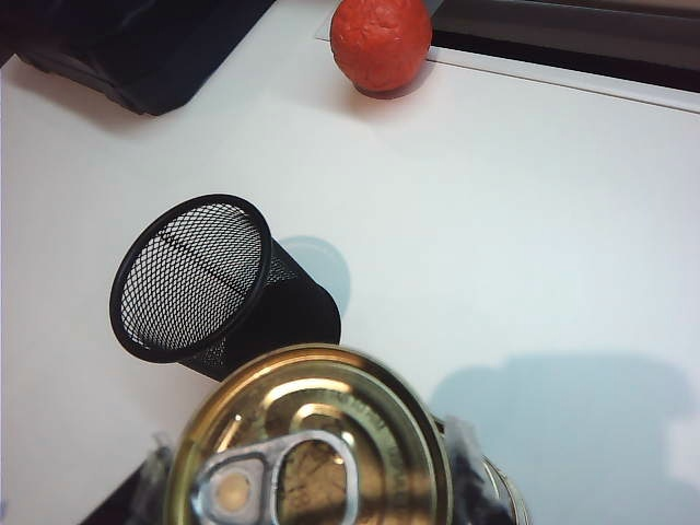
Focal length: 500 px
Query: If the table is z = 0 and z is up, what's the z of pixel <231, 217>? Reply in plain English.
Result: It's 8.6 cm up.
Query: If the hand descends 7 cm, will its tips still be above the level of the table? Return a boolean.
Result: true
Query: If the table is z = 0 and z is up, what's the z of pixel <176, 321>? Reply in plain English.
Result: Its height is 6.2 cm.
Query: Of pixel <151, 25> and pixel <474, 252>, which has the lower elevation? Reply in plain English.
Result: Pixel <474, 252> is lower.
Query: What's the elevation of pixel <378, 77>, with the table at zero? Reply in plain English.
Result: Its height is 3.0 cm.
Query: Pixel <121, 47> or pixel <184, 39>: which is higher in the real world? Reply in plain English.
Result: Pixel <121, 47> is higher.
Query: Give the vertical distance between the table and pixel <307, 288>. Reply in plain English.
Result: Its height is 1.9 cm.
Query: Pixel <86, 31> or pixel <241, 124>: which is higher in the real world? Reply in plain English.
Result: Pixel <86, 31> is higher.
